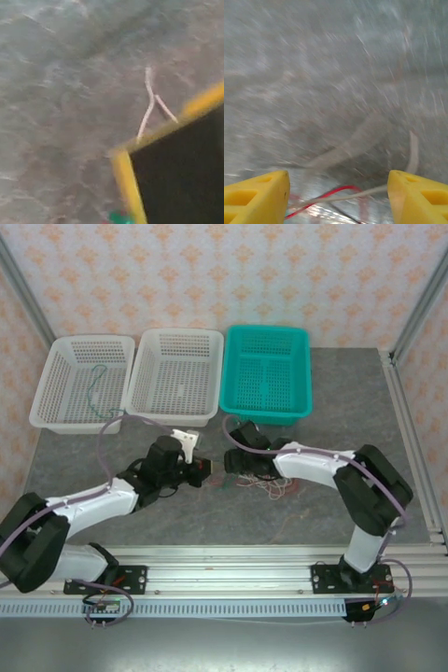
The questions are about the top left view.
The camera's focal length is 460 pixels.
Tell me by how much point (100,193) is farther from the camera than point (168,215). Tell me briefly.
0.077 m more distance.
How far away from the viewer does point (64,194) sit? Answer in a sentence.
It's about 0.194 m away.
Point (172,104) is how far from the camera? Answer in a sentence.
It's about 0.242 m away.
